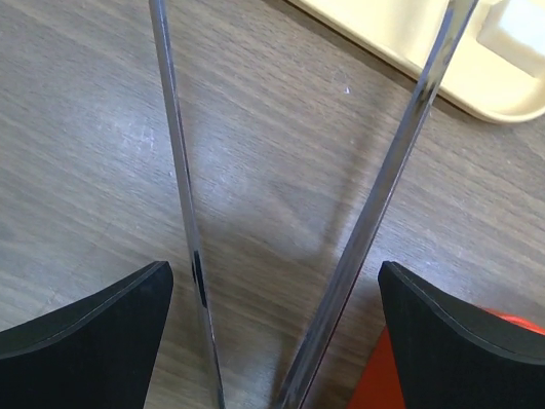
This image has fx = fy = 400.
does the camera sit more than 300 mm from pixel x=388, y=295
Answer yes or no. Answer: No.
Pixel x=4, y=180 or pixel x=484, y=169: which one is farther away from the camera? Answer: Pixel x=484, y=169.
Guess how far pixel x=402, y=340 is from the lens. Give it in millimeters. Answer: 121 mm.
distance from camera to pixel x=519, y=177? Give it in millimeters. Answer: 192 mm.
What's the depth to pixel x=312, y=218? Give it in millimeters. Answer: 177 mm.
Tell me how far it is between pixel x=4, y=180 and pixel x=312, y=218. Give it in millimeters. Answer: 125 mm.
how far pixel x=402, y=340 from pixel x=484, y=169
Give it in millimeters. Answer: 110 mm.
